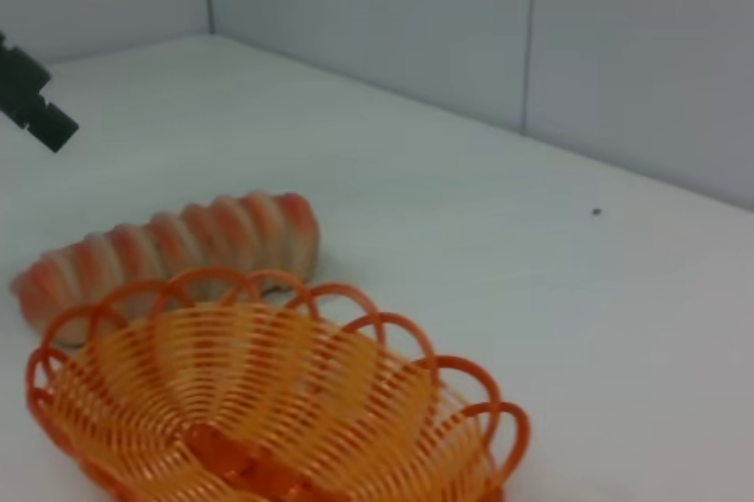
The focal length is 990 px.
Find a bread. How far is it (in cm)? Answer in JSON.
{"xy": [167, 249], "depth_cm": 43.5}
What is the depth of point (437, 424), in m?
0.33
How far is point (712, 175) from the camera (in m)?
0.53
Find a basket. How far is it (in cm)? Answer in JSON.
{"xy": [380, 414], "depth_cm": 34.7}
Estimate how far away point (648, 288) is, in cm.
44.8
